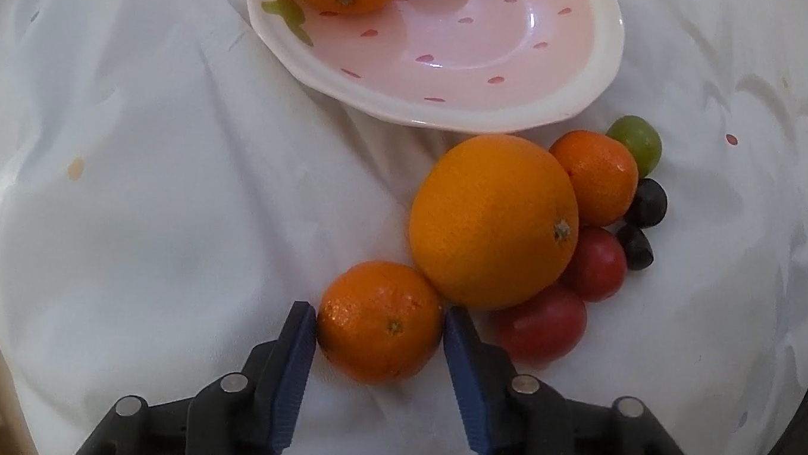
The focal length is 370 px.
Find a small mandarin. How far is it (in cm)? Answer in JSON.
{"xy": [381, 322], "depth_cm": 10.8}
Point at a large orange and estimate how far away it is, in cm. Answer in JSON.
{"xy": [494, 221], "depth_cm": 10.3}
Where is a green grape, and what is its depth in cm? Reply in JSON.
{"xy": [635, 143], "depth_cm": 13.7}
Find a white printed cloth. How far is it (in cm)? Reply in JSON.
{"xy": [138, 197], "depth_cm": 12.7}
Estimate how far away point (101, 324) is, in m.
0.117
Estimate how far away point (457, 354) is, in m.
0.099
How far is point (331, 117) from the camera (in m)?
0.145
